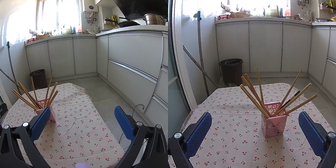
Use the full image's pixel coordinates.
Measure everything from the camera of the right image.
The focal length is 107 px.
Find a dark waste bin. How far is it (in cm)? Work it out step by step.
Pixel: (231, 71)
Edges: (221, 72), (242, 72)
Size in pixels = 242 - 221 = 21 px
Physical size ~ 21.8 cm
Depth = focal length * physical size / size in pixels = 107 * 21.8 / 21 = 111.1 cm
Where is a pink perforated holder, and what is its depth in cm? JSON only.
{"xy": [274, 121], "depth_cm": 30.6}
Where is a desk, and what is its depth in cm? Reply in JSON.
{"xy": [238, 152], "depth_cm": 28.7}
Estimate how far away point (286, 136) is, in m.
0.338
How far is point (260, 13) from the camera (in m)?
1.522
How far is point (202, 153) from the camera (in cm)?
26.5
